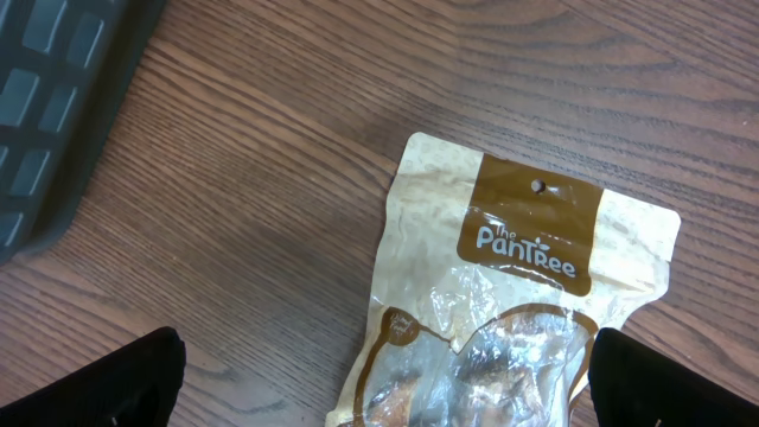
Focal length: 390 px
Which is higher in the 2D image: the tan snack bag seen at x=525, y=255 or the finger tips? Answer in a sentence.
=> In the 2D image, the tan snack bag seen at x=525, y=255 appears higher than the finger tips.
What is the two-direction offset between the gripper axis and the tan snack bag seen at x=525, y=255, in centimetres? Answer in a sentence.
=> The sideways and vertical offset from the gripper's axis to the tan snack bag seen at x=525, y=255 is 7.5 cm to the right and 3.4 cm down.
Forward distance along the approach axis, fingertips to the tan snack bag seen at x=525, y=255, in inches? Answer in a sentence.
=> The forward offset of the tan snack bag seen at x=525, y=255 from the gripper's fingertips along the gripper's axis is 3.9 in.
